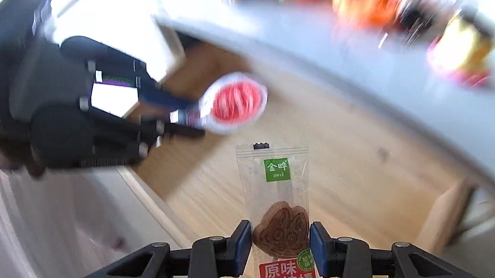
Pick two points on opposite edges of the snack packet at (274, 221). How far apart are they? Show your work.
True size ≈ 2.8 cm
Edge pixels: (251, 223), (308, 219)
Size in pixels = √((308 − 251)² + (223 − 219)²) = 57 px
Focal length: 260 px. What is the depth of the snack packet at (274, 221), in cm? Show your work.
Depth = focal length × true size / size in pixels = 260 × 2.8 / 57 = 12.8 cm
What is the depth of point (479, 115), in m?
0.138
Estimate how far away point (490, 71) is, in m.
0.153
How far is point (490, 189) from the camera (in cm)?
12.2
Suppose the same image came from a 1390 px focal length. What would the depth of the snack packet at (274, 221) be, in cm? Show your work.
Depth = focal length × true size / size in pixels = 1390 × 2.8 / 57 = 68.3 cm
